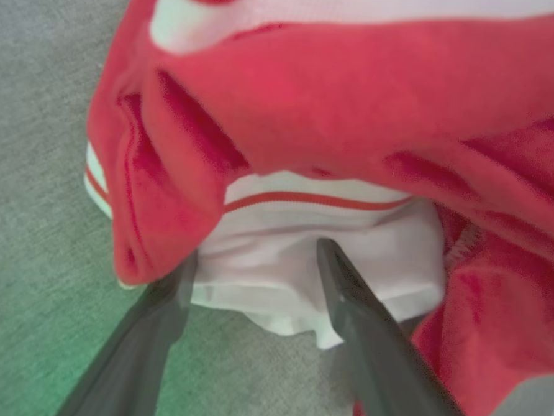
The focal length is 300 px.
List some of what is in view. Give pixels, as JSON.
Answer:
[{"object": "garment", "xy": [362, 107]}]

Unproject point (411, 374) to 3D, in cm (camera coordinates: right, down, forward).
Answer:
(2.7, 3.3, 6.0)

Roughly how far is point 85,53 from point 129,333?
0.095 metres

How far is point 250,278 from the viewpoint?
10.0cm

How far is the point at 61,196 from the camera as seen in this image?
93 millimetres

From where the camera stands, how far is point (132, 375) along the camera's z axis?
60mm

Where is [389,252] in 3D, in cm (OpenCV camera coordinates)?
(4.0, 1.6, 11.0)

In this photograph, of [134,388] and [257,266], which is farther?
[257,266]

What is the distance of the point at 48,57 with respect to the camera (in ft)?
0.321

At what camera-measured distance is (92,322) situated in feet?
0.299

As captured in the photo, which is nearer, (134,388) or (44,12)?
(134,388)

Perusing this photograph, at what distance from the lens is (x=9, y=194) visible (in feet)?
0.288

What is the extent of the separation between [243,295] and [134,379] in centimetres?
4.6

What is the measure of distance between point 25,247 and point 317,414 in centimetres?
12.1

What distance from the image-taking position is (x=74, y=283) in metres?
0.091

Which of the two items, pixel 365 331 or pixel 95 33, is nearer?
pixel 365 331

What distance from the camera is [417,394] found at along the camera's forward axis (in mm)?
56

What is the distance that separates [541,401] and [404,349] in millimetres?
211
